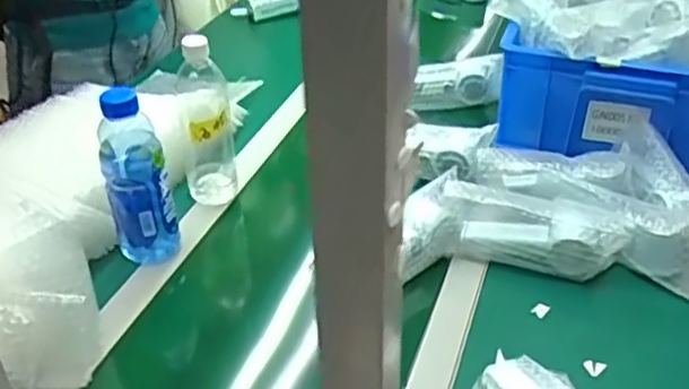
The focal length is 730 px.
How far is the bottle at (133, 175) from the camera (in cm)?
83.7
